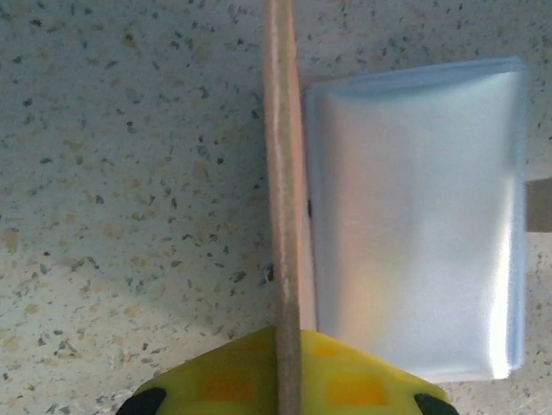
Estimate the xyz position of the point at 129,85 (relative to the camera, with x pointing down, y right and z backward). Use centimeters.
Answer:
(-3.5, -4.3, -10.9)

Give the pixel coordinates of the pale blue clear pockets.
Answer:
(417, 216)

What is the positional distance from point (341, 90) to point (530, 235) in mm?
117

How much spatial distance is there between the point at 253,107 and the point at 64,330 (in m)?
0.087

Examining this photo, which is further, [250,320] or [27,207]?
[250,320]

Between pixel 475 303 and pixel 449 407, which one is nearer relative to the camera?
pixel 449 407

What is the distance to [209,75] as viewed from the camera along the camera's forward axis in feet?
0.382

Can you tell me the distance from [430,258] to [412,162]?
1.12 inches

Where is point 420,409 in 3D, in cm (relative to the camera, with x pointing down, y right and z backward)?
(3.1, 2.2, -5.6)

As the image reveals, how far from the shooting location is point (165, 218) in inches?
4.48

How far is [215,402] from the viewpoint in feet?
0.197

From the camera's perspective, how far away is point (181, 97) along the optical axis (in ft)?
0.374

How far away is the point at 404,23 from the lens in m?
0.138

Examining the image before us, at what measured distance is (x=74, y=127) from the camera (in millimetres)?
105

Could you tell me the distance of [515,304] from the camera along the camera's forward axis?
0.359 ft

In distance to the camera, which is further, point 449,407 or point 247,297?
point 247,297

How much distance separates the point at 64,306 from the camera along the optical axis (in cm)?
10.6

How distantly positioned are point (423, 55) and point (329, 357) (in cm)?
11.9
